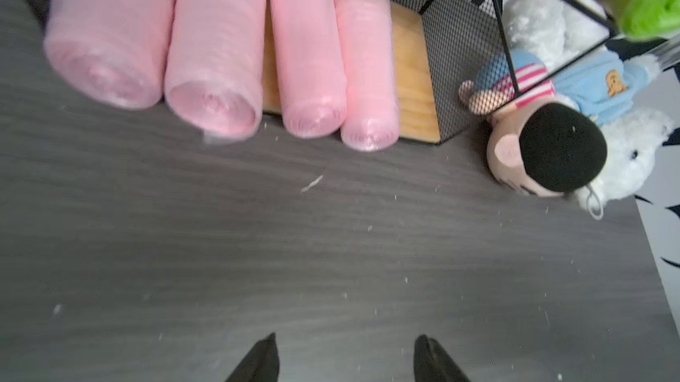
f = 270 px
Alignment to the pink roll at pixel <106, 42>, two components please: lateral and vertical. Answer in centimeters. 10.9 left; 9.3 up
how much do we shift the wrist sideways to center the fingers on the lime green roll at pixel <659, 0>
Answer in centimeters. 13.5 right
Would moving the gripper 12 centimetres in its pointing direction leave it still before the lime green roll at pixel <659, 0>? no
